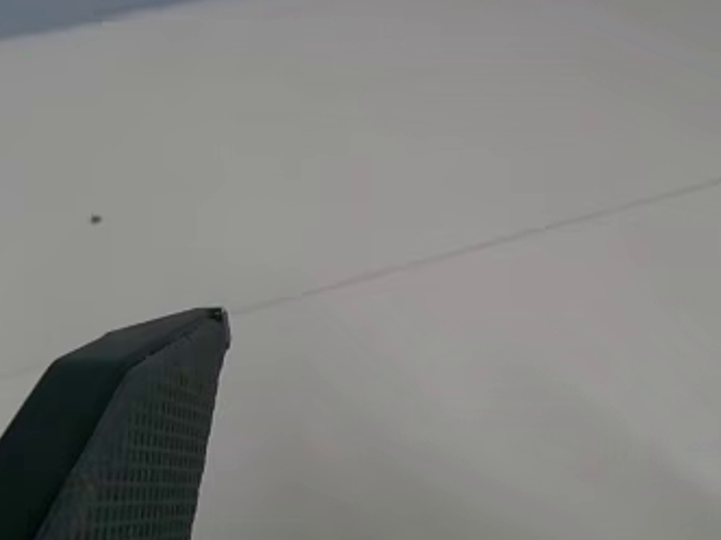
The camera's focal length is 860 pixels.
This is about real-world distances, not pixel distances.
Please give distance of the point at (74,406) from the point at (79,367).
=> 0.6 centimetres
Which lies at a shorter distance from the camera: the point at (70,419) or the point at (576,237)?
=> the point at (70,419)
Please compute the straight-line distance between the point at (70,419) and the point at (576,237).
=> 22.1 centimetres
